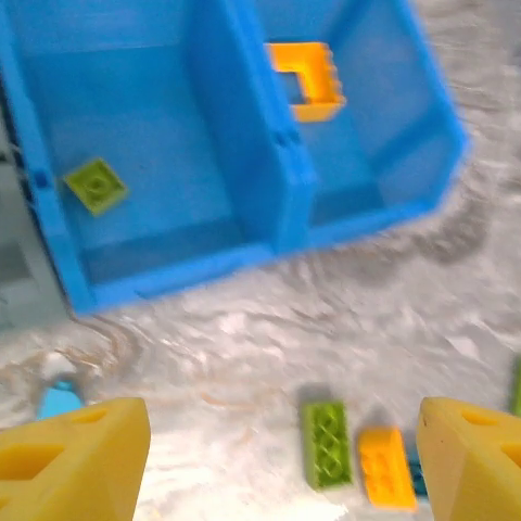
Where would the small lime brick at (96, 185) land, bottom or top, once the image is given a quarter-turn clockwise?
Top

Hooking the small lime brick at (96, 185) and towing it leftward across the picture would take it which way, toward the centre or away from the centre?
Away from the centre

